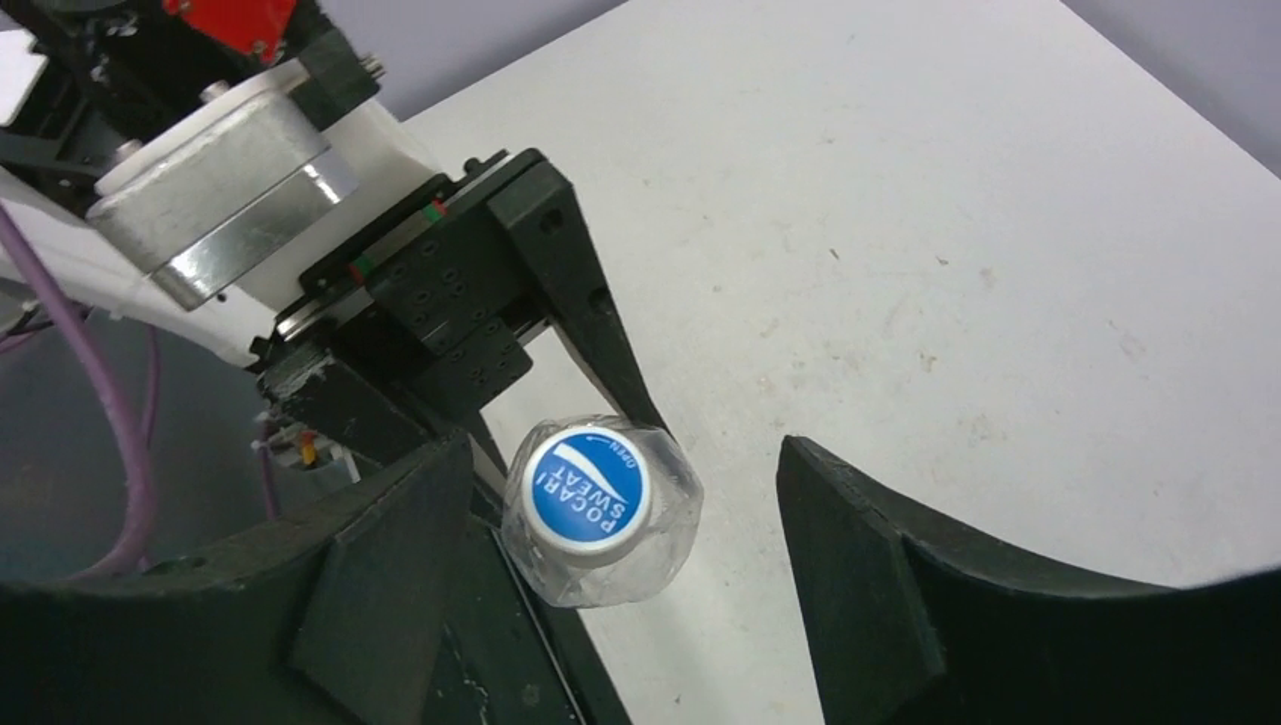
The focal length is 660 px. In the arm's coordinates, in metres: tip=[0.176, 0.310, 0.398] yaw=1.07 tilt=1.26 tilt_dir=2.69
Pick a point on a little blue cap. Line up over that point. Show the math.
Little blue cap: at (585, 479)
Where the gripper would land: (622, 441)
Offset right in the picture: about -0.008 m
Offset up in the picture: about -0.009 m
Picture right, in the arm's axes = (cos(yaw), sin(yaw)) = (cos(1.07), sin(1.07)) = (0.480, 0.877)
Picture up, in the arm's axes = (-sin(yaw), cos(yaw)) = (-0.877, 0.480)
Move = offset right * picture right + offset up * picture up = -0.008 * (0.480, 0.877) + (-0.009) * (-0.877, 0.480) = (0.004, -0.011) m
New position = tip + move = (0.176, 0.310) + (0.004, -0.011) = (0.180, 0.299) m
Length of the move = sqrt(0.004^2 + (-0.011)^2) = 0.012 m
Lined up already (within 0.02 m)? 0.012 < 0.02, so yes
